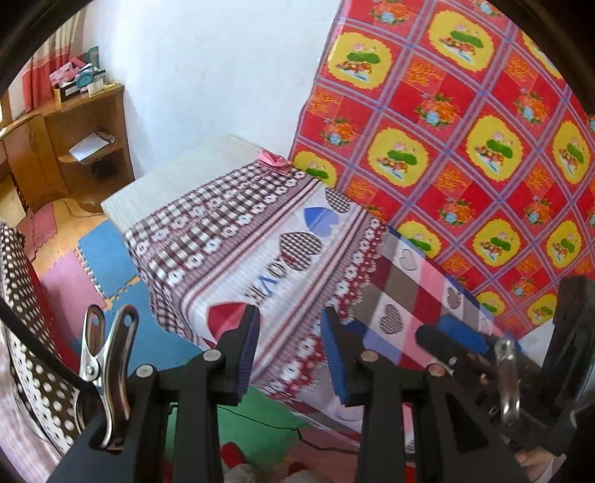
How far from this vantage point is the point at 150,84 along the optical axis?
1.846ft

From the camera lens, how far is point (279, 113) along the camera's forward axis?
44.3cm

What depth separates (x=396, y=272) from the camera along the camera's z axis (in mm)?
396

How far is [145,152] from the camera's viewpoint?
0.860 metres

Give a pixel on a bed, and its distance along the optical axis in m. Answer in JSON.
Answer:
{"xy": [283, 238], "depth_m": 0.374}

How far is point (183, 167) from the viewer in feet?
1.399

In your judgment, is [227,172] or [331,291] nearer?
[331,291]

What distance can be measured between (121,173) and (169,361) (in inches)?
44.43

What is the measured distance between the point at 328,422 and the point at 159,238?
0.369 m

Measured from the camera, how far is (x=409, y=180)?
0.380 meters

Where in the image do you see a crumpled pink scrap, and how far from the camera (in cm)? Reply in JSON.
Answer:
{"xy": [275, 160], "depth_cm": 45.3}

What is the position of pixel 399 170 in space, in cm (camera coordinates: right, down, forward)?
(21.6, -16.0, 38.1)

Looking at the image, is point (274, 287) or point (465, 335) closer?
point (465, 335)

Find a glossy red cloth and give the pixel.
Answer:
(465, 123)

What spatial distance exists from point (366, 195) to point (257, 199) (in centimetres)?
23.4

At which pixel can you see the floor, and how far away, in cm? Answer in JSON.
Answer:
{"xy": [108, 253], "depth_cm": 98.7}

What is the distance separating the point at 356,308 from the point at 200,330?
0.230 m

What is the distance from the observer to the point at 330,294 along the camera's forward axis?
333mm

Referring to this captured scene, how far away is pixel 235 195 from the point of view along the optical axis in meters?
0.404

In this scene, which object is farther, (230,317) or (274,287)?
(274,287)

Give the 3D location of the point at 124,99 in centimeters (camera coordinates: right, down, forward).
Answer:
(-79.3, -75.1, 69.2)
